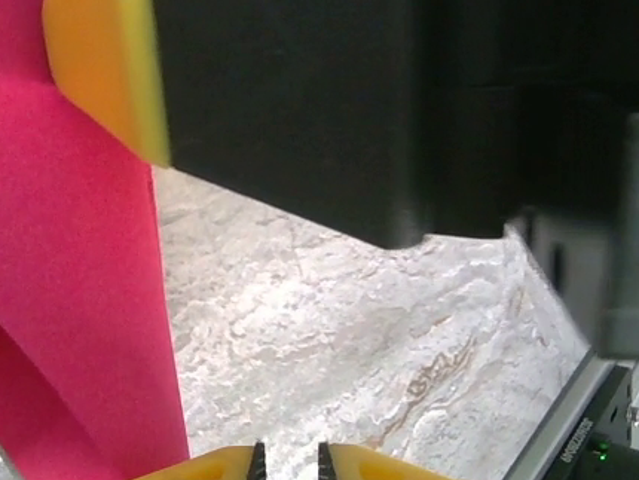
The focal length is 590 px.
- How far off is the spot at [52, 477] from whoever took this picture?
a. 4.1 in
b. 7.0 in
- a. 4.1 in
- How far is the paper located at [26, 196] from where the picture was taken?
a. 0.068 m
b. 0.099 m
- b. 0.099 m
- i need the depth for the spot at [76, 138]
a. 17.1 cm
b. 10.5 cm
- b. 10.5 cm
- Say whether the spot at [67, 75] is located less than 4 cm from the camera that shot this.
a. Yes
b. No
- b. No
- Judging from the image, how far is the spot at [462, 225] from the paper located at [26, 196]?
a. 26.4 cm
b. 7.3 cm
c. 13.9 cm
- b. 7.3 cm
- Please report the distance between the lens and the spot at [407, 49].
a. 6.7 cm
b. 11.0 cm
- a. 6.7 cm
